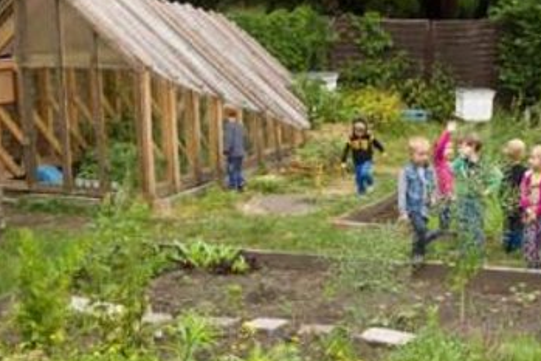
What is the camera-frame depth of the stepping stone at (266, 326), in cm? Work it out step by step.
Opposite edges: (242, 325), (288, 325)
True size parallel to the image plane ≈ 31.5 cm
Size in the image = 288 − 242 = 46 px
Focal length ≈ 1170 px
Depth = focal length × true size ÷ size in the image = 1170 × 31.5 ÷ 46 = 801.2 cm
